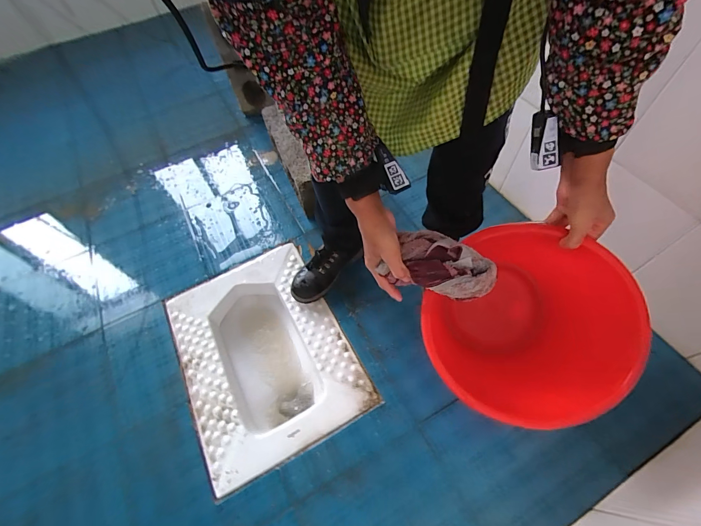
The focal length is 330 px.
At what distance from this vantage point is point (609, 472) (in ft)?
2.12

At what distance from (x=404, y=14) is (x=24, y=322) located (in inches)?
45.72

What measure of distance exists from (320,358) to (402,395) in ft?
0.68

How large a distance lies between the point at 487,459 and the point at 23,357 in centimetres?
112.1

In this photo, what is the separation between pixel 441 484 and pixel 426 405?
0.14 metres

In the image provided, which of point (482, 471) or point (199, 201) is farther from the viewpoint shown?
point (199, 201)

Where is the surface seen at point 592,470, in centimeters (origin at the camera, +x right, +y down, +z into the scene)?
(47.5, 40.7, 65.1)

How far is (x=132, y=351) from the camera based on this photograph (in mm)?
829

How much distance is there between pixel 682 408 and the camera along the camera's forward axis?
67.1cm

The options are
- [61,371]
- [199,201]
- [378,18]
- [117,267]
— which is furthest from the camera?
[199,201]

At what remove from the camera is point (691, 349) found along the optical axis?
720 mm

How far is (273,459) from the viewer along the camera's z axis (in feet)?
2.29

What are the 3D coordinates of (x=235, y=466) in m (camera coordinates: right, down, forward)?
(-0.240, 0.424, 0.691)

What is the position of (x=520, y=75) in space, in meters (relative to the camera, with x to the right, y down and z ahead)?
(0.232, -0.255, 0.454)

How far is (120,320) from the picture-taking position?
882mm

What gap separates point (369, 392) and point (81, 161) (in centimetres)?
137.8

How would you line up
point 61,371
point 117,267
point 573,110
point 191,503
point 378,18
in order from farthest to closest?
1. point 117,267
2. point 61,371
3. point 191,503
4. point 378,18
5. point 573,110

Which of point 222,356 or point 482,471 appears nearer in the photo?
point 482,471

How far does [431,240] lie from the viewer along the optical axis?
47.0 centimetres

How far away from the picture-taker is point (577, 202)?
44.8 cm

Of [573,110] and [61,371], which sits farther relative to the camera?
[61,371]

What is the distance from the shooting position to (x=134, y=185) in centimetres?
114.2

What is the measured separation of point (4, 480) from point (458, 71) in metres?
1.15
